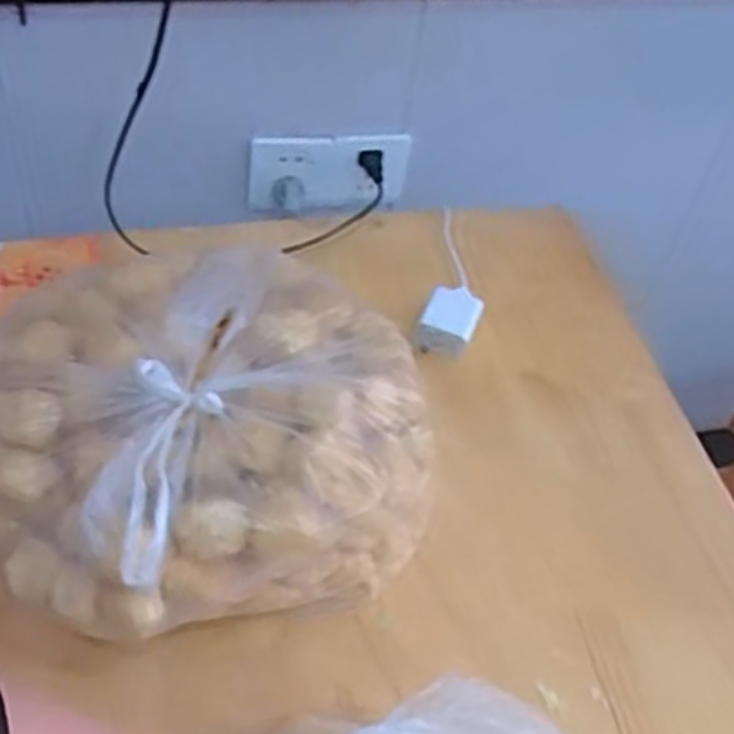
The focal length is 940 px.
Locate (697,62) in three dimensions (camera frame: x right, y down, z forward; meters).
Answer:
(0.407, -0.375, 1.170)

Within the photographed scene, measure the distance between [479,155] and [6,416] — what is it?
762 millimetres

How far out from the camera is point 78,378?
545mm

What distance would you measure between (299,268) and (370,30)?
427 millimetres

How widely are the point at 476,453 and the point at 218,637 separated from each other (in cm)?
26.6

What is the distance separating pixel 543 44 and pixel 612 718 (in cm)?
74.8

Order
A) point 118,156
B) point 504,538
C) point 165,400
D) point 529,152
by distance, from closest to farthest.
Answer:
point 165,400 → point 504,538 → point 118,156 → point 529,152

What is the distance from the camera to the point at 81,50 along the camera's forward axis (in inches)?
34.42

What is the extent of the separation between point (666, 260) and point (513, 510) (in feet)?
2.562

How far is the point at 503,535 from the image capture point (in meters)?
0.712

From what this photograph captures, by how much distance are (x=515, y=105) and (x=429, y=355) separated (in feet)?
1.446

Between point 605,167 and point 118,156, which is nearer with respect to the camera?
point 118,156

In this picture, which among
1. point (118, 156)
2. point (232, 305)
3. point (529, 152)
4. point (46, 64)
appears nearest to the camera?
point (232, 305)

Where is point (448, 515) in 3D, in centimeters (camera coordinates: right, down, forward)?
(6.2, 11.2, 70.8)

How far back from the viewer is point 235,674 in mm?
632

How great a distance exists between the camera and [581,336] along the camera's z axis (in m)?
0.896

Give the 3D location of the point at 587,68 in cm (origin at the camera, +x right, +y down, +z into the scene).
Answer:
(26.1, -35.4, 112.3)

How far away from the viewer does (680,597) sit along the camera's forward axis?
2.276 ft

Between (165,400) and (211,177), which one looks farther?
(211,177)

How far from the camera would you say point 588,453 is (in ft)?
2.624

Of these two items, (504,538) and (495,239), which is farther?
(495,239)

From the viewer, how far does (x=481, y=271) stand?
2.965 ft

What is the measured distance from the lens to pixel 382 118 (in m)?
1.054
